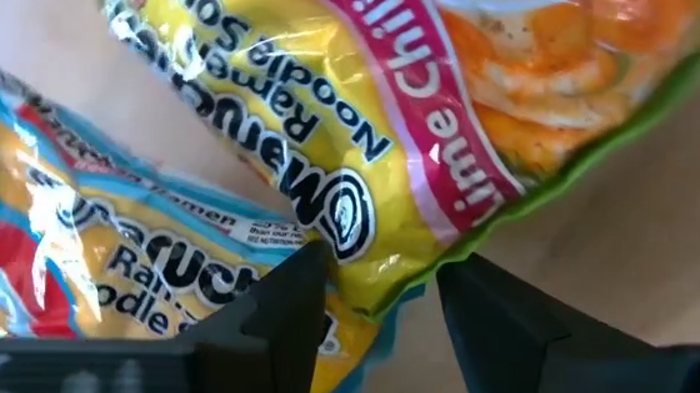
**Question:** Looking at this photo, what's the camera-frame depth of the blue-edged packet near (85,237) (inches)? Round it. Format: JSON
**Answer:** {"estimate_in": 4}

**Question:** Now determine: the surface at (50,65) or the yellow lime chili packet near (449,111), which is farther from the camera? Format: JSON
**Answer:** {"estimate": "surface at (50,65)"}

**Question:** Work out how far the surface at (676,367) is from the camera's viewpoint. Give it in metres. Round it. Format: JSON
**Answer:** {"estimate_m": 0.04}

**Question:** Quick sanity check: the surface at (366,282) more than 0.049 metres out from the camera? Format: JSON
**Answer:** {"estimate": true}

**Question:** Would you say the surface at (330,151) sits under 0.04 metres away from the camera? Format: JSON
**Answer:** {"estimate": false}

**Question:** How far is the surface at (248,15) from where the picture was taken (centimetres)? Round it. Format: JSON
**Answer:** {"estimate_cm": 9}

